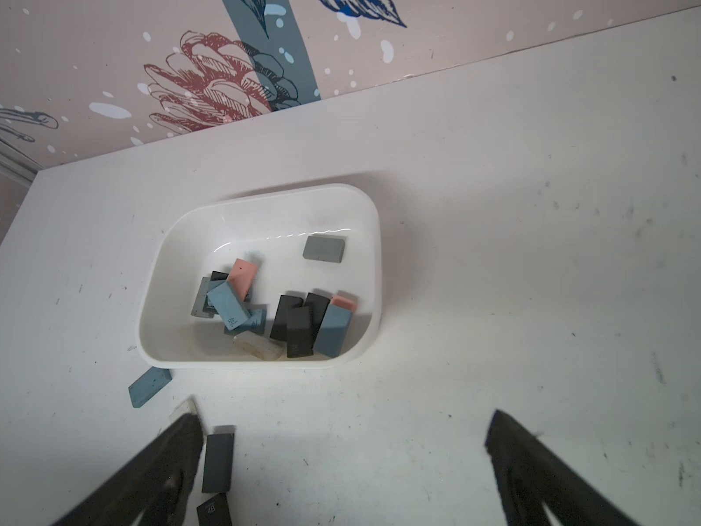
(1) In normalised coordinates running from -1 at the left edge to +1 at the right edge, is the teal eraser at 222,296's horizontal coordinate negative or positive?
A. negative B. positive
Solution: A.
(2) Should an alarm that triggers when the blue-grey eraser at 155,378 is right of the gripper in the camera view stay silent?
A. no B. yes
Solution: B.
